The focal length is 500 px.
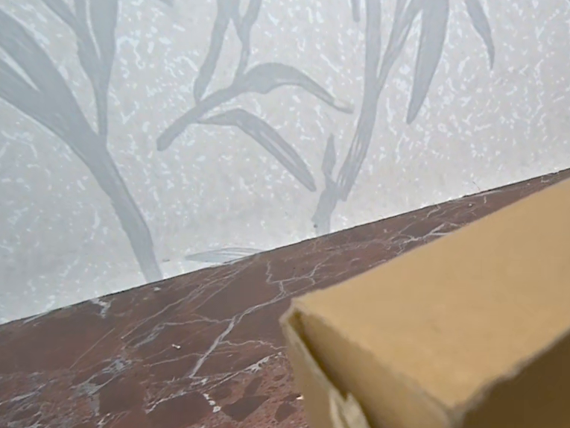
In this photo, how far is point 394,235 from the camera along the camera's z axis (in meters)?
0.537

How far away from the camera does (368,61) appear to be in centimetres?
58.6

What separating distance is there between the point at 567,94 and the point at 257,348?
474 millimetres

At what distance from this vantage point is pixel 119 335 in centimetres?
51.0

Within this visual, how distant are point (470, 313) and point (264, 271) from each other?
48.5 centimetres

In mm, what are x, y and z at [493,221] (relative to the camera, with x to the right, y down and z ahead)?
(41, 1, 93)

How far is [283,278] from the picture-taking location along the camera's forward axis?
0.519 meters

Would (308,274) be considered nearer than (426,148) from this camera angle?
Yes

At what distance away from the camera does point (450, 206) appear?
0.568m

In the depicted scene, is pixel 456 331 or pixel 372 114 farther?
pixel 372 114

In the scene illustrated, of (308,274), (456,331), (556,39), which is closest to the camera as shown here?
(456,331)

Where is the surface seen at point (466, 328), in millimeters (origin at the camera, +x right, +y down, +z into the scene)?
(24, 14, 63)

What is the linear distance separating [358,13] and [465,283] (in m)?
0.545

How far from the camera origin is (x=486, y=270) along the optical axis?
0.076 meters

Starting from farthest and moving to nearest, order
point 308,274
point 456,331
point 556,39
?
point 556,39
point 308,274
point 456,331

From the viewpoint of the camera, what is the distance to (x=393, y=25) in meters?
0.577

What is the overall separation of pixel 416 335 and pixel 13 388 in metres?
0.493

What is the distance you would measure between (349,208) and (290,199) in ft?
0.229

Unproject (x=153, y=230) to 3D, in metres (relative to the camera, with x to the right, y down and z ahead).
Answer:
(-0.141, 0.022, 0.640)

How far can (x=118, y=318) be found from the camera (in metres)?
0.550

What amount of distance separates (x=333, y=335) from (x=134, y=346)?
1.439 ft

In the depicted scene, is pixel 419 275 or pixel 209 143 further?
pixel 209 143

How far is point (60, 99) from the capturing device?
23.87 inches
